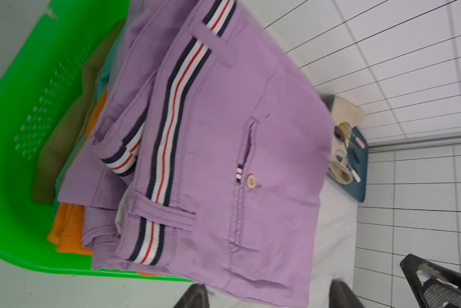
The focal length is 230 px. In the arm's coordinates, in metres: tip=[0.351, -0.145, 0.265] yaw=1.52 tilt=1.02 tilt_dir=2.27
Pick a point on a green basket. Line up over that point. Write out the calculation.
Green basket: at (8, 223)
Where the gripper would land: (148, 253)
Gap right in the picture ≈ -0.064 m
Gap up in the picture ≈ 0.020 m
Picture right, in the arm's axes = (cos(yaw), sin(yaw)) = (cos(1.52), sin(1.52)) = (0.051, 0.999)
Picture up, in the arm's axes = (-sin(yaw), cos(yaw)) = (-0.999, 0.051)
Move = gap right × picture right + gap up × picture up = -0.064 × (0.051, 0.999) + 0.020 × (-0.999, 0.051) = (-0.023, -0.063) m
New position = tip + move = (0.351, -0.145) + (-0.023, -0.063) = (0.328, -0.208) m
Length of the move = √((-0.023)² + (-0.063)²) = 0.067 m
Lined up already (within 0.02 m)? 0.067 ≥ 0.02, so no
